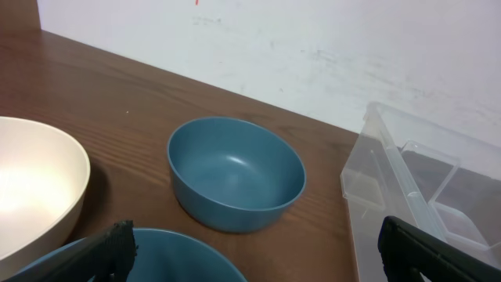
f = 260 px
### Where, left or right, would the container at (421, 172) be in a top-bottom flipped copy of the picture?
Right

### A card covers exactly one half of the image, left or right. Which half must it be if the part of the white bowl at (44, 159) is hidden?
Left

